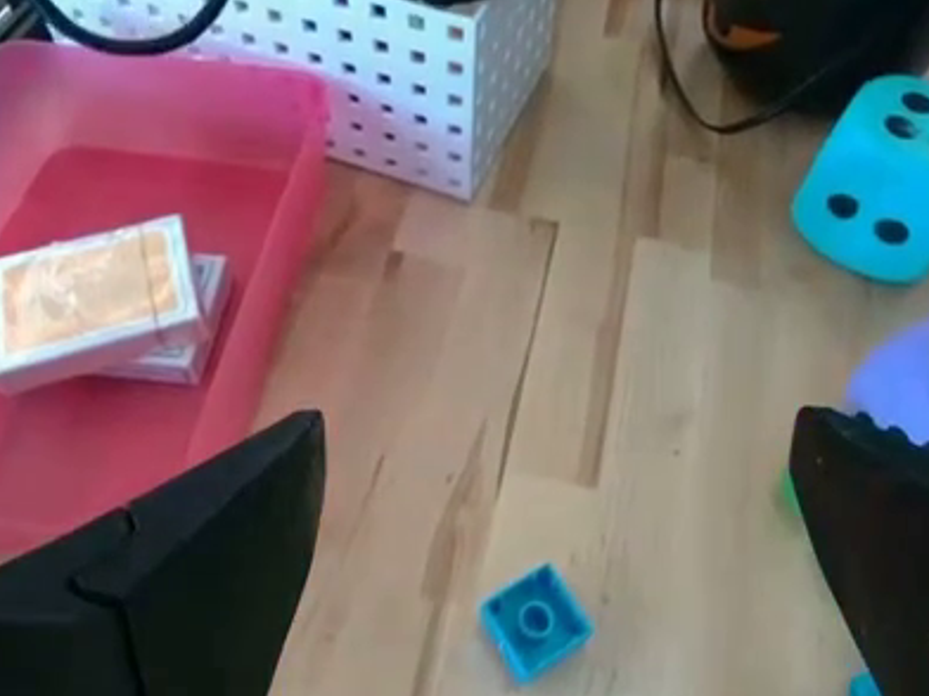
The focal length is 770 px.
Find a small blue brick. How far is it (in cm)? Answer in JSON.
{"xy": [534, 619], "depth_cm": 30.1}
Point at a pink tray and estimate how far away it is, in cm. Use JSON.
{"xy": [77, 143], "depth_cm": 45.4}
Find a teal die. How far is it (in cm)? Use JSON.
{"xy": [904, 176], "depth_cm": 37.8}
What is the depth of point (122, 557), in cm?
6.4
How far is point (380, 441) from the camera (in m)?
0.36
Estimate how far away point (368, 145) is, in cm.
43.9
